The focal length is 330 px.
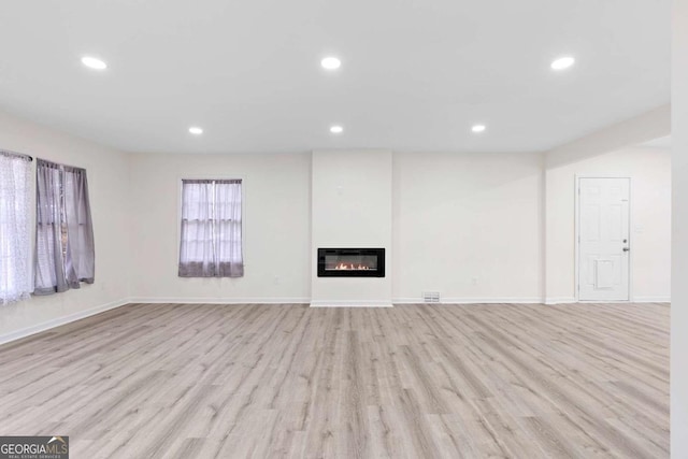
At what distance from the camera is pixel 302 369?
10.1 feet

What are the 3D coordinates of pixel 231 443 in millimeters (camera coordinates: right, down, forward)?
(-672, 1279, 1985)

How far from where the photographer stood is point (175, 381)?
282 cm

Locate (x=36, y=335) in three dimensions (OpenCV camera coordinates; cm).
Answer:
(-379, 131, 408)

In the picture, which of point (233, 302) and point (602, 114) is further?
point (233, 302)

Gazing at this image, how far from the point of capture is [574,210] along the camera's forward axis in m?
5.91

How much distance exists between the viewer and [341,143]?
5250mm

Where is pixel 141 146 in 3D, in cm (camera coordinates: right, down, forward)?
(-340, -139, 557)

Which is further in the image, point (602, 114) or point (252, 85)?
point (602, 114)

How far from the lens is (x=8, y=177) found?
3.88 meters

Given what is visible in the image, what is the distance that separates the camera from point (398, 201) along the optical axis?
600cm

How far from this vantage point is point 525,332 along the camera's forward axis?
166 inches

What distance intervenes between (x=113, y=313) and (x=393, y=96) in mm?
5274

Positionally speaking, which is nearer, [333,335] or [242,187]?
[333,335]

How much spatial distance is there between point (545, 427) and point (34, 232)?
5.80 m

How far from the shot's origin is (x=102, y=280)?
5.43 m

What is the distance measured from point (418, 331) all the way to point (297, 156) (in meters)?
3.68

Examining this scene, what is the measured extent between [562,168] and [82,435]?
717 cm

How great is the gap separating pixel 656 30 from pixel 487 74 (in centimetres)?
107

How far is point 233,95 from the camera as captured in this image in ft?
10.9

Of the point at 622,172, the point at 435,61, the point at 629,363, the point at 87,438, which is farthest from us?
the point at 622,172

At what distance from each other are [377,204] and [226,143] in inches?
105

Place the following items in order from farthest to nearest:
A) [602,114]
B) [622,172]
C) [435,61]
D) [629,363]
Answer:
[622,172] > [602,114] > [629,363] > [435,61]
